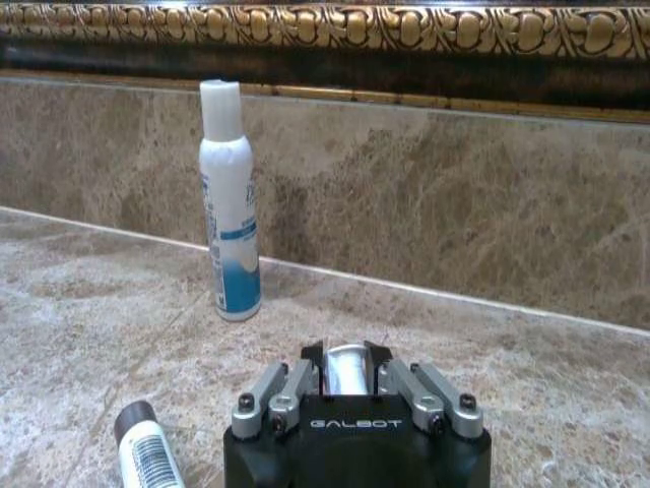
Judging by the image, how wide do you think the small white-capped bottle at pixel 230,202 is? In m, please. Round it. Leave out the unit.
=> 0.04
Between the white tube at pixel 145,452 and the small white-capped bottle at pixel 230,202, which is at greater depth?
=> small white-capped bottle
